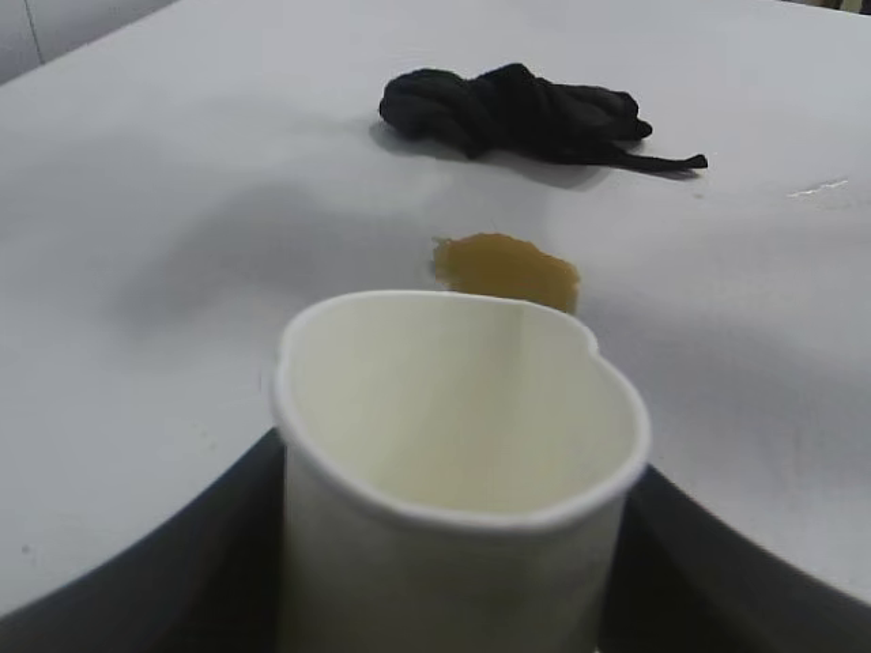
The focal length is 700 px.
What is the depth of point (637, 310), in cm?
24.6
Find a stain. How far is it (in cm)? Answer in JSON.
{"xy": [506, 267], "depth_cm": 25.1}
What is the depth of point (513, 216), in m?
0.280
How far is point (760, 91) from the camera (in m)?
0.380
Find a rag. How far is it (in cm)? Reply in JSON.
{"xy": [517, 110], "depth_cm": 29.4}
